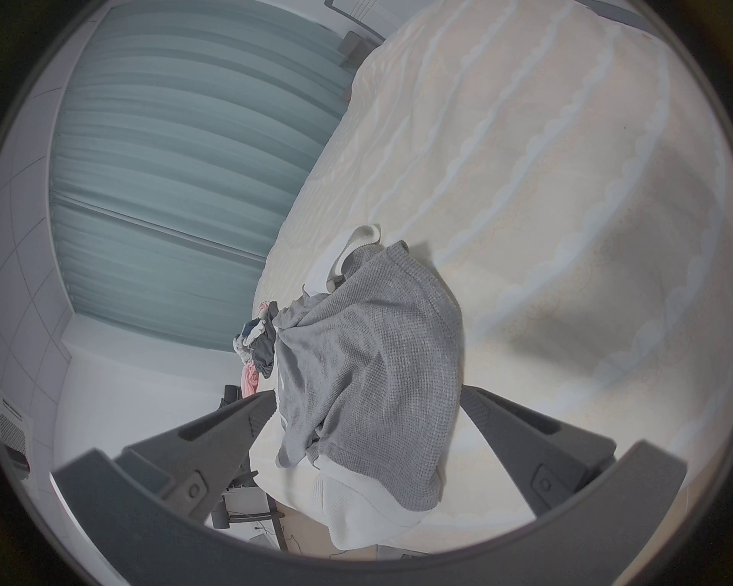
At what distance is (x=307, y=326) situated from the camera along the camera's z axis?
359mm

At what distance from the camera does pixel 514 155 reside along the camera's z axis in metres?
0.129

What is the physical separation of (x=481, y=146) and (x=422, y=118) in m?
0.125

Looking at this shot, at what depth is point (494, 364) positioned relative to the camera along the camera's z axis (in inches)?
4.97

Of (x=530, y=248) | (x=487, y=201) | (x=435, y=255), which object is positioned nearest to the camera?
(x=530, y=248)

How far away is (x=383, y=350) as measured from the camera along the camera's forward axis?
18.6cm

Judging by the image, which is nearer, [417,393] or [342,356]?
[417,393]

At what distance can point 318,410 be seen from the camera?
0.276 meters

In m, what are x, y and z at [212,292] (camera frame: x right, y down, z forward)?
(-1.502, -0.021, 1.636)

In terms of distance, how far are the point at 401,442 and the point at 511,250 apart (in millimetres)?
195

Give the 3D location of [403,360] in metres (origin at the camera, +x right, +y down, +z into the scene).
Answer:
(0.035, 0.061, 0.174)

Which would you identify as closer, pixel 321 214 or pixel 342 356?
pixel 342 356

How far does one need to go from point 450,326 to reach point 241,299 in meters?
2.127

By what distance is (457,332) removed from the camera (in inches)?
6.19

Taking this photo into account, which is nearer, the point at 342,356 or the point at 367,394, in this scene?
the point at 367,394

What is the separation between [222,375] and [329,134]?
9.061 feet

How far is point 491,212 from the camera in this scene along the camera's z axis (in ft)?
0.489

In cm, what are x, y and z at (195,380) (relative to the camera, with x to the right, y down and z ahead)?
(-200.3, 101.9, 176.1)

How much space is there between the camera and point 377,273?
221 millimetres

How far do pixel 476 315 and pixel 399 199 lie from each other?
0.192m

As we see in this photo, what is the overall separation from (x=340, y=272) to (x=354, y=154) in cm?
38.5

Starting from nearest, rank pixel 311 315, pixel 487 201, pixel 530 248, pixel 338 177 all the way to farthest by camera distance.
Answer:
1. pixel 530 248
2. pixel 487 201
3. pixel 311 315
4. pixel 338 177

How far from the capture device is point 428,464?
0.130m
